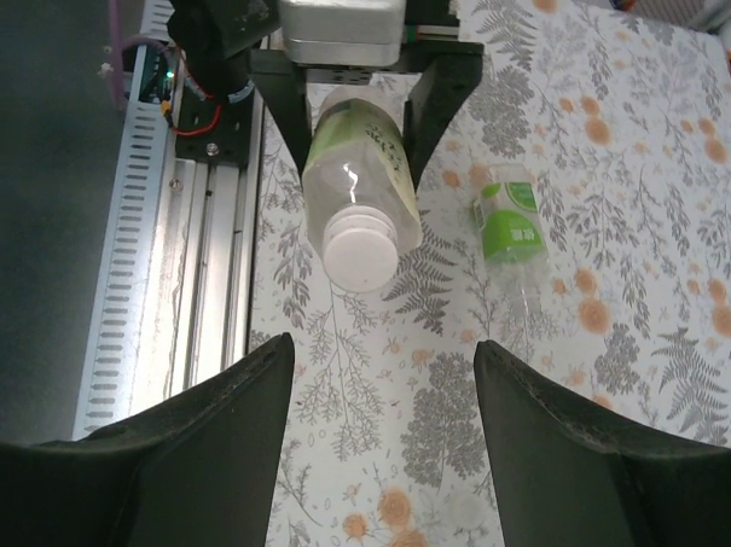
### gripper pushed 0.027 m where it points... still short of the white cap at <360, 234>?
yes

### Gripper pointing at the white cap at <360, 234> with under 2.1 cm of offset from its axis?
yes

